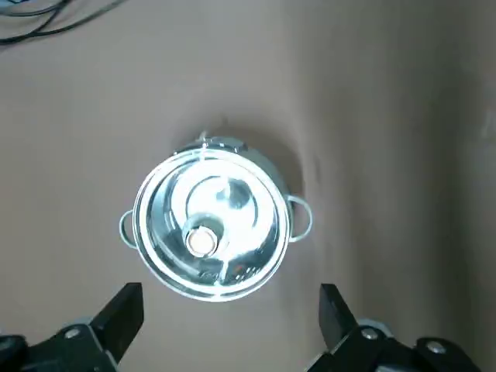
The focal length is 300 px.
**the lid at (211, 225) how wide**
10 in

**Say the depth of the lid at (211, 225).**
17 in

